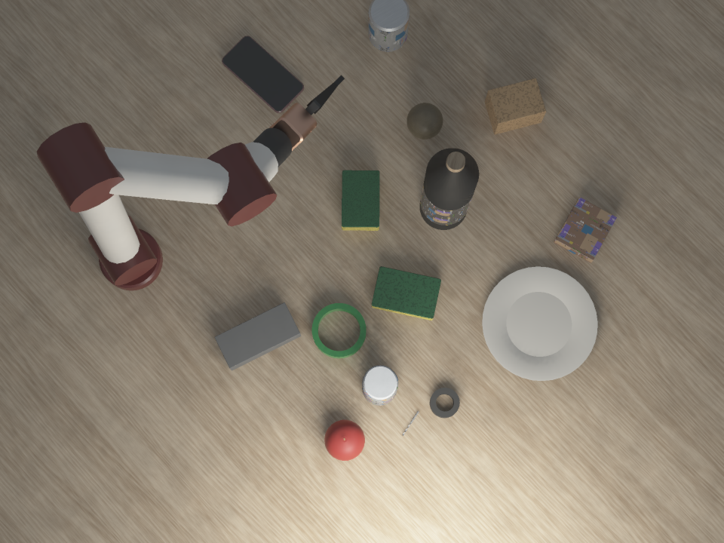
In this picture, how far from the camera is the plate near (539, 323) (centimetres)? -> 225 cm
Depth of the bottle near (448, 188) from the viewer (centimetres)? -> 204 cm
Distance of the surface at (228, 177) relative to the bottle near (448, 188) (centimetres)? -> 41 cm
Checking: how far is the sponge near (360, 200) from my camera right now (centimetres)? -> 226 cm
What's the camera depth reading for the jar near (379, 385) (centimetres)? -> 212 cm
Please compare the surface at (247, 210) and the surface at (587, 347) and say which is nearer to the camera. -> the surface at (247, 210)
